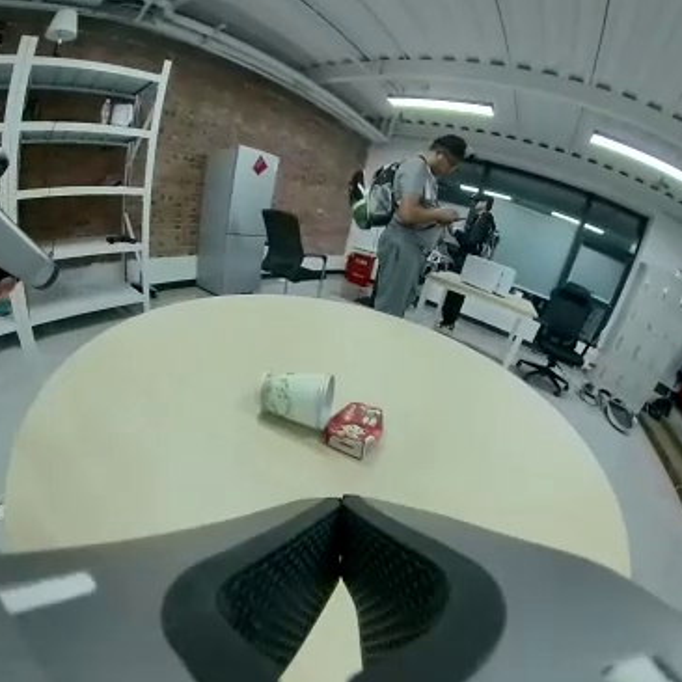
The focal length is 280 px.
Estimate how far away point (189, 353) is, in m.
0.46
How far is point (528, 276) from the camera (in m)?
3.94
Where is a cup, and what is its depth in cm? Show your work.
Location: (299, 394)
Edge pixels: (297, 373), (297, 423)
Size in the image = 423 - 373 = 50 px
Physical size ≈ 6.4 cm
Depth = focal length * physical size / size in the image = 280 * 6.4 / 50 = 35.8 cm
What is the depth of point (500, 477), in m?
0.36
